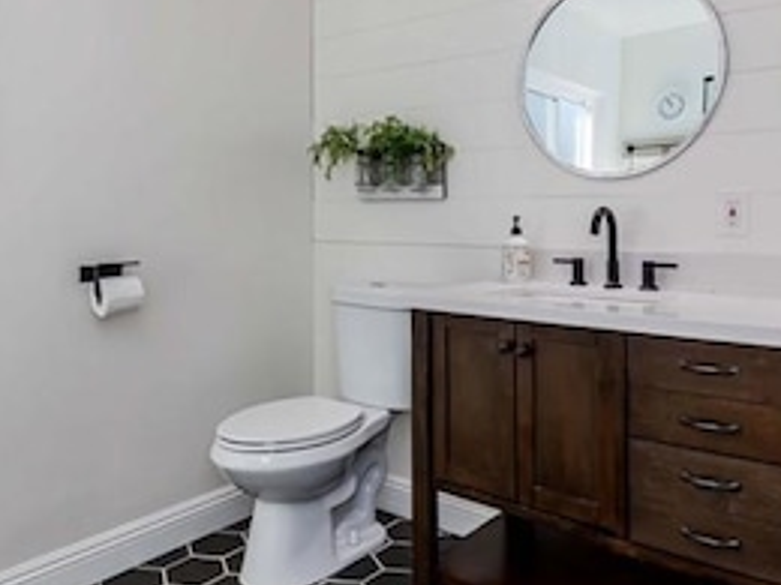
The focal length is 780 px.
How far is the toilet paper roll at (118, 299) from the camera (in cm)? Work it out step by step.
Edges: (90, 296), (146, 296)
Physical size ≈ 16.7 cm
Size in pixels = 146 − 90 = 56 px
Depth = focal length × physical size ÷ size in pixels = 780 × 16.7 ÷ 56 = 232.6 cm
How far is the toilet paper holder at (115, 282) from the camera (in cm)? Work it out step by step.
Edges: (80, 284), (143, 284)
Physical size ≈ 18.9 cm
Size in pixels = 143 − 80 = 63 px
Depth = focal length × physical size ÷ size in pixels = 780 × 18.9 ÷ 63 = 234.0 cm
